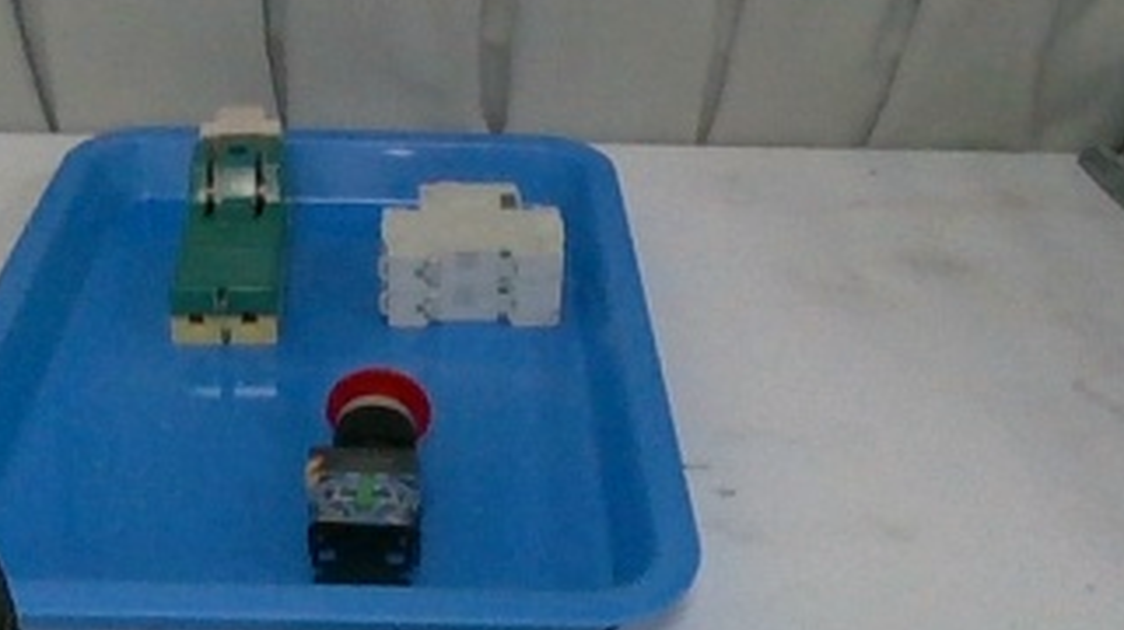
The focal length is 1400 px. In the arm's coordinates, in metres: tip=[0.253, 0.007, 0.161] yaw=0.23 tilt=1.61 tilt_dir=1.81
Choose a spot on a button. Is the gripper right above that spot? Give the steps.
Button: pixel (365, 481)
Going straight down, the gripper lands: below the picture
Error right in the picture ≈ -0.024 m
Error up in the picture ≈ 0.298 m
Picture right, in the arm's axes = (cos(yaw), sin(yaw)) = (cos(0.23), sin(0.23)) = (0.974, 0.228)
Picture up, in the arm's axes = (-sin(yaw), cos(yaw)) = (-0.228, 0.974)
Move = error right × picture right + error up × picture up = -0.024 × (0.974, 0.228) + 0.298 × (-0.228, 0.974) = (-0.091, 0.285) m
Target = tip + move = (0.253, 0.007) + (-0.091, 0.285) = (0.162, 0.292) m
Distance to move = √((-0.091)² + 0.285²) = 0.299 m
Lined up (within 0.02 m)? 0.299 ≥ 0.02, so no
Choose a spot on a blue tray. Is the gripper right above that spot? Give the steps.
Blue tray: pixel (12, 467)
Going straight down, the gripper lands: below the picture
Error right in the picture ≈ -0.155 m
Error up in the picture ≈ 0.338 m
Picture right, in the arm's axes = (cos(yaw), sin(yaw)) = (cos(0.23), sin(0.23)) = (0.974, 0.228)
Picture up, in the arm's axes = (-sin(yaw), cos(yaw)) = (-0.228, 0.974)
Move = error right × picture right + error up × picture up = -0.155 × (0.974, 0.228) + 0.338 × (-0.228, 0.974) = (-0.228, 0.294) m
Target = tip + move = (0.253, 0.007) + (-0.228, 0.294) = (0.025, 0.301) m
Distance to move = √((-0.228)² + 0.294²) = 0.372 m
Lined up (within 0.02 m)? 0.372 ≥ 0.02, so no
